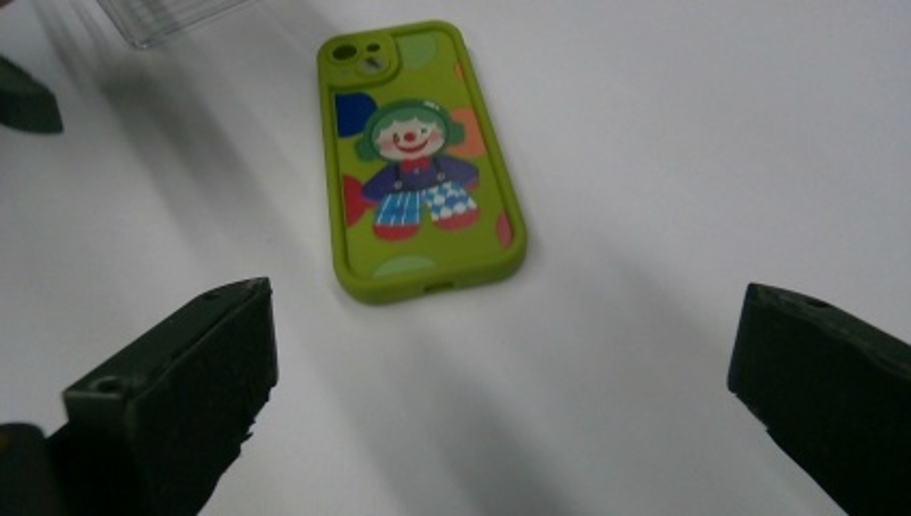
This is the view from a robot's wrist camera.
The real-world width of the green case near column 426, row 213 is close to three inches.
